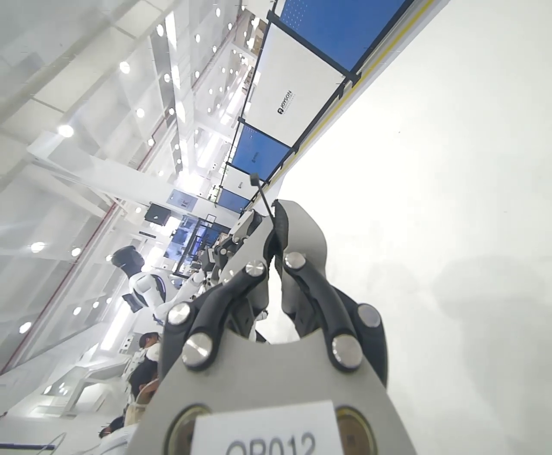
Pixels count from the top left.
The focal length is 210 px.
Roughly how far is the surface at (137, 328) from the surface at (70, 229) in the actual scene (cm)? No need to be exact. 339 centimeters
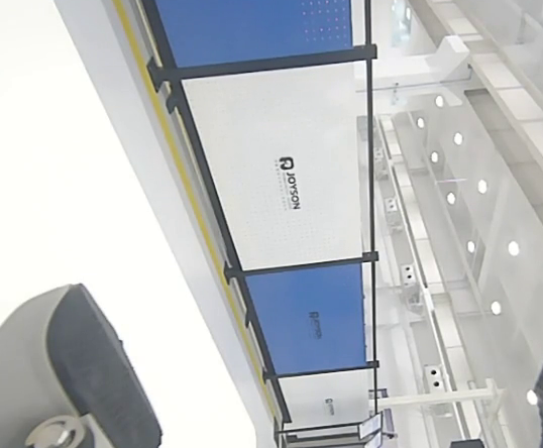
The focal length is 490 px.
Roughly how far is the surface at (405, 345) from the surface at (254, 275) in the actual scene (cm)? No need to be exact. 389 centimeters
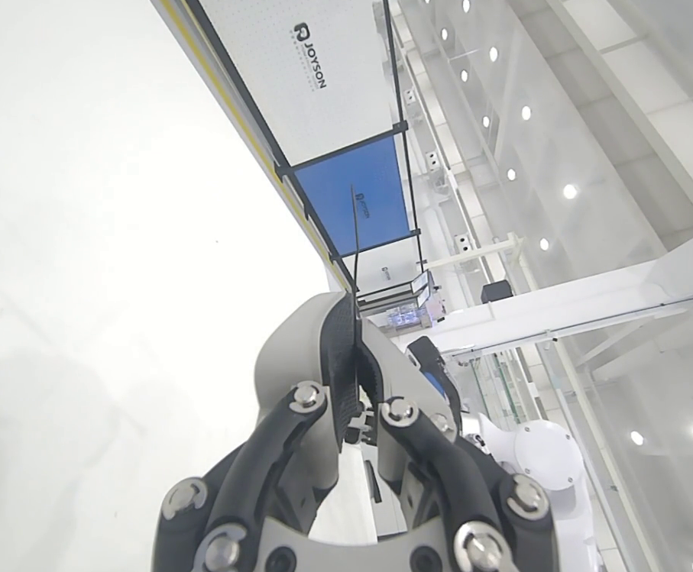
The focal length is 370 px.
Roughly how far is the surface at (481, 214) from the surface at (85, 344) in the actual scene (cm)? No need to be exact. 673 centimeters
